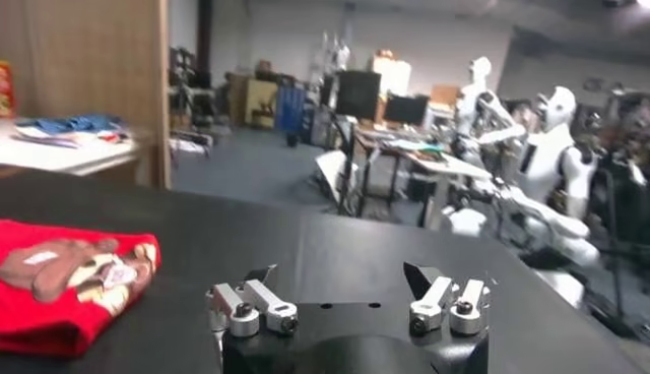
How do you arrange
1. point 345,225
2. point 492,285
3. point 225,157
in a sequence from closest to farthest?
point 492,285
point 345,225
point 225,157

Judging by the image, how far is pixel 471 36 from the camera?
263.34 inches

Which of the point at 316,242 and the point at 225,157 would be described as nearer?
the point at 316,242

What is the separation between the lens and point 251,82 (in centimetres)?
722.9

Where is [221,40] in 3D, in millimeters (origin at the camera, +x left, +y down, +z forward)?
(2207, -3188, 6958)

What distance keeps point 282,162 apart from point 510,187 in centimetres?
363.6

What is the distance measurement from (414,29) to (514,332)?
736.3cm

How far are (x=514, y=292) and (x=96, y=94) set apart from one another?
5.735ft

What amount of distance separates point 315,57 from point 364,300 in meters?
7.21

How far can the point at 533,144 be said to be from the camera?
179.1cm

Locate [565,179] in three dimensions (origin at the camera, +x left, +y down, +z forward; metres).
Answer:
(-1.170, -0.066, 1.632)

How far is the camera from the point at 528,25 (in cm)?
651.4

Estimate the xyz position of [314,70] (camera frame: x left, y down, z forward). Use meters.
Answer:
(0.280, -2.598, 7.115)

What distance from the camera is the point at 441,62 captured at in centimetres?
689.2

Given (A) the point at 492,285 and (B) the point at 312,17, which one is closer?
(A) the point at 492,285

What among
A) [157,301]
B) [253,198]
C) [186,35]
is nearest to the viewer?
[157,301]

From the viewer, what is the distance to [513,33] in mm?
6571

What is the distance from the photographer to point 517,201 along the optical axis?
4.999 feet

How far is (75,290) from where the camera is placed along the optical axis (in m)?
0.36

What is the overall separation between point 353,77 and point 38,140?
1790mm

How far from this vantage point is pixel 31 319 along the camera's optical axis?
32.3 centimetres

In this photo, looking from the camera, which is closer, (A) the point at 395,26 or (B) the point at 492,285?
(B) the point at 492,285

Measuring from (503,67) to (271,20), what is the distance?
189.64 inches
